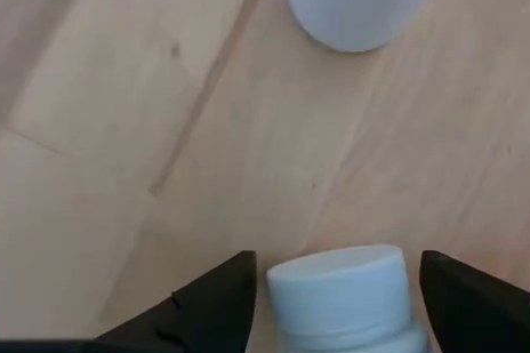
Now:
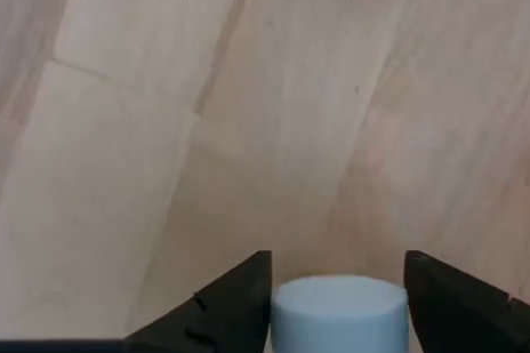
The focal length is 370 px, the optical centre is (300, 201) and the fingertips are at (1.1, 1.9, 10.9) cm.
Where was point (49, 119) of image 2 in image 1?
out of view
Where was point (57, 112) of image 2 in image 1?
[5, 180]
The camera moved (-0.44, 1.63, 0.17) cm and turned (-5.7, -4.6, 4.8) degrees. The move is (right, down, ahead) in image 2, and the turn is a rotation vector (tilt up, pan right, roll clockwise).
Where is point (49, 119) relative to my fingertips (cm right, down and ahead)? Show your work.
Same point in image 1: out of view, so can't triangulate
Depth by eye ~ 10.7 cm
Right of the camera = (x - centre x) * depth / focal length = (49 - 300) * 10.7 / 370 = -7.3 cm
Down from the camera = (y - centre y) * depth / focal length = (119 - 201) * 10.7 / 370 = -2.4 cm
Offset = (right, down, depth) - fingertips = (-7.3, -2.4, 10.7) - (1.1, 1.9, 10.9) = (-8.4, -4.3, -0.2) cm
Between the fingers? no
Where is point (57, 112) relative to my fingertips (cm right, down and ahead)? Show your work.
Same point in image 1: (5, 180)
Lens distortion: small
Corrected for the turn = (5, 180) rotated by (5.7, 4.6, -4.8) degrees = (47, 168)
Shift in y = 168 - 112 = 56 px
Pixels from centre = 168 - 201 = -33 px
Depth = (focal length * move down - pixels from centre * move ahead) / shift = (370 * 1.63 - (-33) * 0.17) / 56 = (603.1 - (-5.61)) / 56 = 608.71 / 56 = 10.9 cm
Right of the camera = (x - centre x) * depth / focal length = (57 - 300) * 10.9 / 370 = -7.2 cm
Down from the camera = (y - centre y) * depth / focal length = (112 - 201) * 10.9 / 370 = -2.6 cm
Offset = (right, down, depth) - fingertips = (-7.2, -2.6, 10.9) - (1.1, 1.9, 10.9) = (-8.3, -4.5, 0.0) cm
Between the fingers? no
